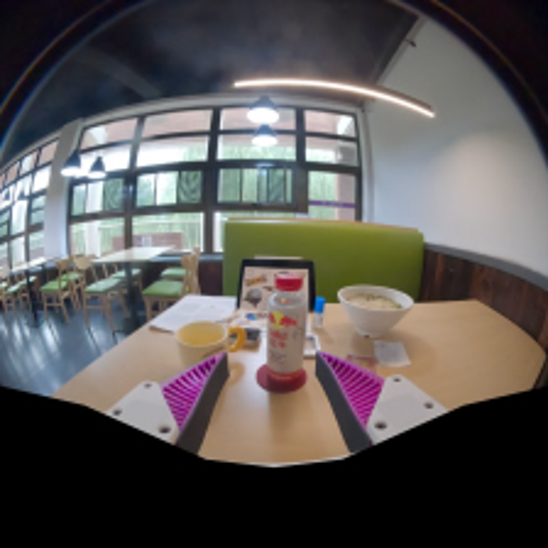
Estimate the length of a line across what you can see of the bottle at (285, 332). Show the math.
Actual span ~ 5.4 cm
Endpoints: (266, 332), (303, 333)
Span in pixels = sqrt((303 - 266)**2 + (333 - 332)**2) = 37 px
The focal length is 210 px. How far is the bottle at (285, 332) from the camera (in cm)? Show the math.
Depth = focal length * actual span / span in pixels = 210 * 5.4 / 37 = 30.6 cm
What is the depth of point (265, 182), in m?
2.823
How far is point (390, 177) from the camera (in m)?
2.063
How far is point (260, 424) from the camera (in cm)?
23.4
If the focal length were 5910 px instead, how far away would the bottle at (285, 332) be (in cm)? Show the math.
Depth = focal length * actual span / span in pixels = 5910 * 5.4 / 37 = 862.5 cm
